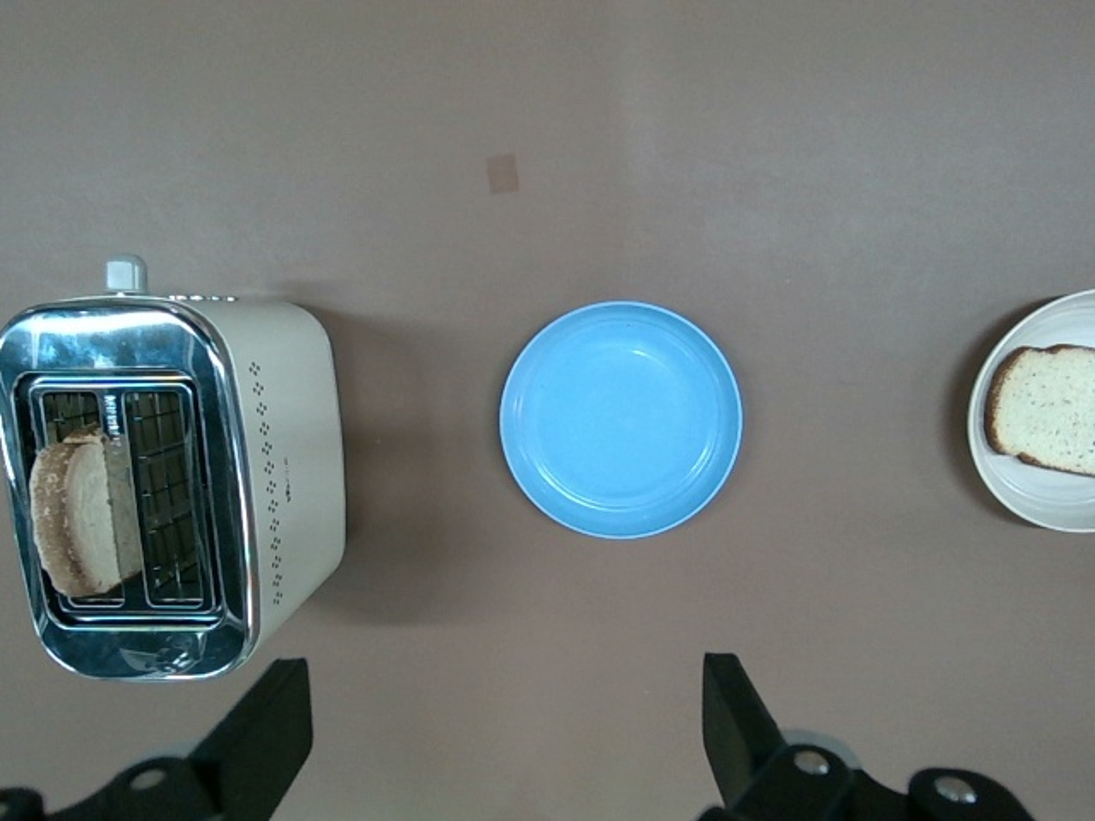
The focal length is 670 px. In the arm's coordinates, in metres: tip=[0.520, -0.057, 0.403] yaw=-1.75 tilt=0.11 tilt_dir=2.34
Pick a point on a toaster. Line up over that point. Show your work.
Toaster: pixel (207, 394)
Going straight down, the gripper lands at: (571, 405)
Error right in the image ≈ -0.212 m
Error up in the image ≈ 0.039 m
Image right, in the arm's axes = (cos(yaw), sin(yaw)) = (cos(-1.75), sin(-1.75)) = (-0.178, -0.984)
Image up, in the arm's axes = (-sin(yaw), cos(yaw)) = (0.984, -0.178)
Move = error right × image right + error up × image up = -0.212 × (-0.178, -0.984) + 0.039 × (0.984, -0.178) = (0.076, 0.202) m
Target = tip + move = (0.520, -0.057) + (0.076, 0.202) = (0.596, 0.145) m
Distance to move = √(0.076² + 0.202²) = 0.216 m
Lined up already (within 0.02 m)? 0.216 ≥ 0.02, so no
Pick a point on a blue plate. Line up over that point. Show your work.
Blue plate: pixel (621, 401)
Going straight down, the gripper lands at: (571, 405)
Error right in the image ≈ 0.042 m
Error up in the image ≈ 0.003 m
Image right, in the arm's axes = (cos(yaw), sin(yaw)) = (cos(-1.75), sin(-1.75)) = (-0.178, -0.984)
Image up, in the arm's axes = (-sin(yaw), cos(yaw)) = (0.984, -0.178)
Move = error right × image right + error up × image up = 0.042 × (-0.178, -0.984) + 0.003 × (0.984, -0.178) = (-0.005, -0.042) m
Target = tip + move = (0.520, -0.057) + (-0.005, -0.042) = (0.515, -0.099) m
Distance to move = √((-0.005)² + (-0.042)²) = 0.042 m
Lined up already (within 0.02 m)? 0.042 ≥ 0.02, so no
